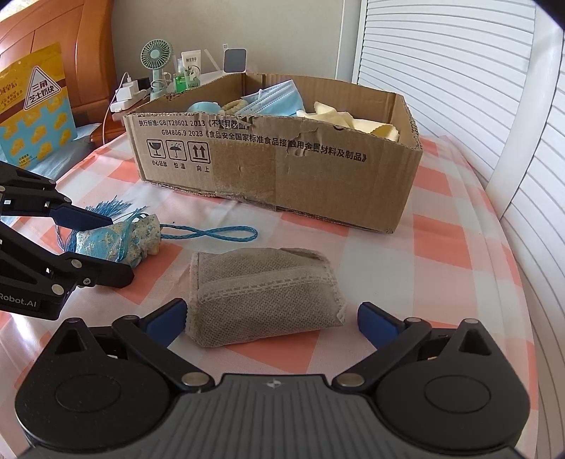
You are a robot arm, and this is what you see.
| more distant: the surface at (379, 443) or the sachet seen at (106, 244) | the sachet seen at (106, 244) |
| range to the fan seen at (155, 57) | 586 mm |
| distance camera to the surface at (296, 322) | 134 mm |
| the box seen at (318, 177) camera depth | 179 mm |
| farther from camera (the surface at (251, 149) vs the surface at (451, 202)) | the surface at (451, 202) |
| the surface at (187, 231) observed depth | 199 mm |
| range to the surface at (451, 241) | 192 mm |
